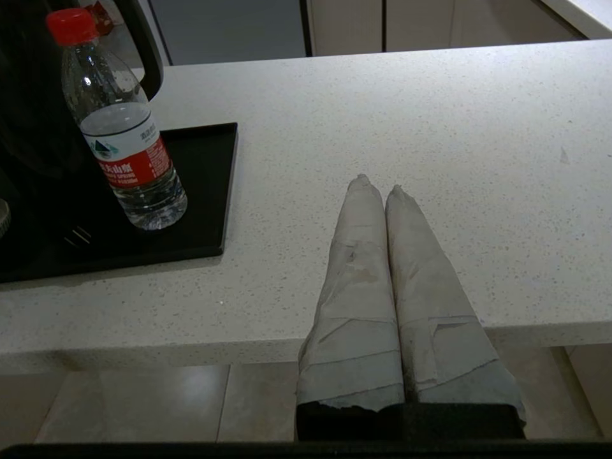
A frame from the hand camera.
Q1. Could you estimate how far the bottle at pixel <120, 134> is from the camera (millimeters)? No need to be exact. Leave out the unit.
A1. 387

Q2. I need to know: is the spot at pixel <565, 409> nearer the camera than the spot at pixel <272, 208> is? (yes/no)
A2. No

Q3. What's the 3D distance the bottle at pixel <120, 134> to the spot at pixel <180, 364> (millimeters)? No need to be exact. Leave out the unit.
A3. 213

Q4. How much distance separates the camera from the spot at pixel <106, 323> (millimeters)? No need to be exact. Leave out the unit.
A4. 387

